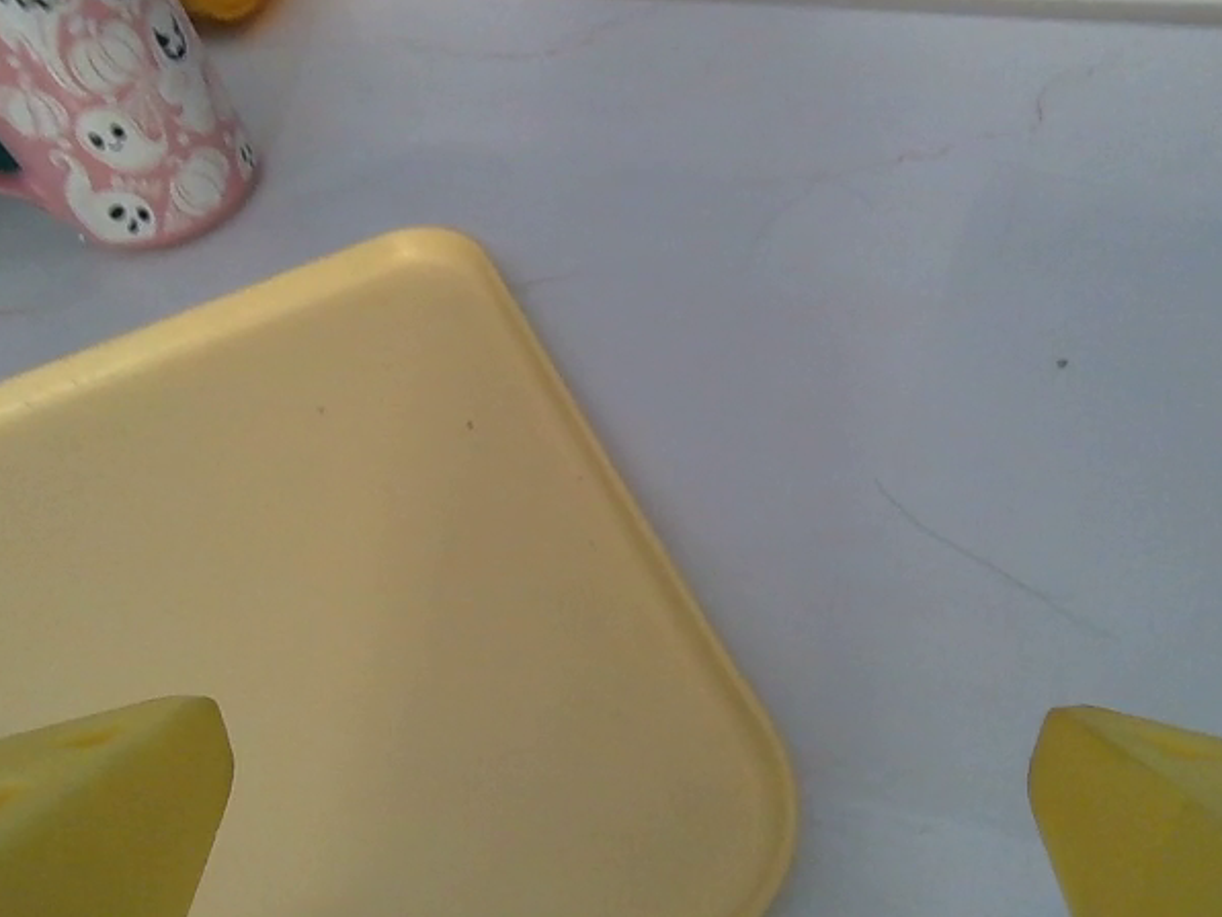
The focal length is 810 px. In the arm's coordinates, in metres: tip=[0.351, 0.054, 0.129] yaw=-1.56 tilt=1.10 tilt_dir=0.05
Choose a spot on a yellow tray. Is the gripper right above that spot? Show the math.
Yellow tray: at (378, 641)
Spot straight below the gripper: (668, 888)
Offset right in the image: about -0.080 m
Offset up in the image: about 0.063 m
Image right, in the arm's axes = (cos(yaw), sin(yaw)) = (cos(-1.56), sin(-1.56)) = (0.011, -1.000)
Image up, in the arm's axes = (-sin(yaw), cos(yaw)) = (1.000, 0.011)
Move = offset right * image right + offset up * image up = -0.080 * (0.011, -1.000) + 0.063 * (1.000, 0.011) = (0.062, 0.081) m
Target = tip + move = (0.351, 0.054) + (0.062, 0.081) = (0.413, 0.135) m
Distance to move = sqrt(0.062^2 + 0.081^2) = 0.102 m
Lined up (within 0.02 m)? 0.102 >= 0.02, so no
